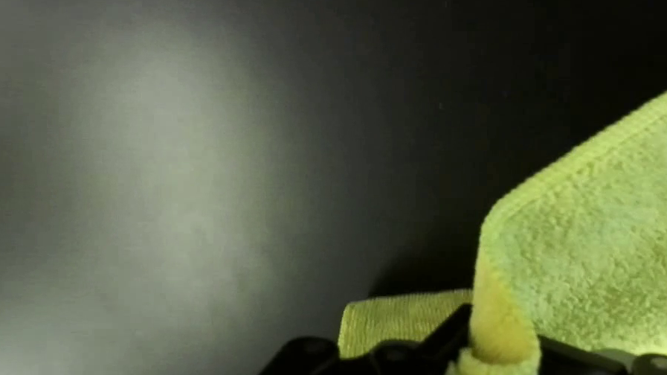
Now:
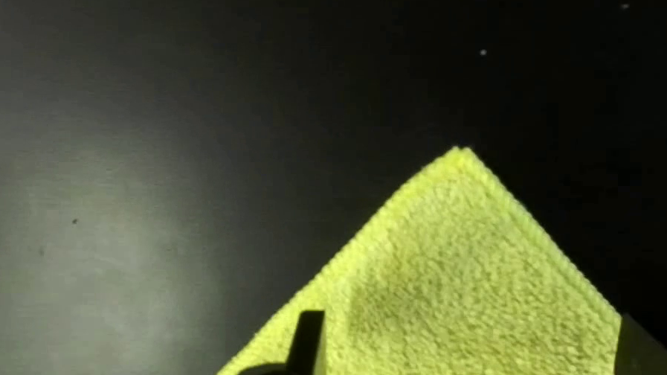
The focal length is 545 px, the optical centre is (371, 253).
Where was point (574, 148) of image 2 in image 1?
out of view
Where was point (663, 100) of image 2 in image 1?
out of view
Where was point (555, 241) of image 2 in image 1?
out of view
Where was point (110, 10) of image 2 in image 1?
out of view
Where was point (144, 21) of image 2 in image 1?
out of view
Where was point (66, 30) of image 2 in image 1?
out of view
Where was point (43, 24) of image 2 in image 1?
out of view
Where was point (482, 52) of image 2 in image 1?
out of view
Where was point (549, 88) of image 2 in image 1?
out of view
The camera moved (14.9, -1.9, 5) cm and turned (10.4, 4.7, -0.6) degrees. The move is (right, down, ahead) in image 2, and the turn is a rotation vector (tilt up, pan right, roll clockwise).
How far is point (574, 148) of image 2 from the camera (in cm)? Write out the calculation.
Same point in image 1: out of view, so can't triangulate
Depth by eye ≈ 16.0 cm
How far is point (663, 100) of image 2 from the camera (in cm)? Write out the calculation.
Same point in image 1: out of view, so can't triangulate
Depth by eye ≈ 15.5 cm
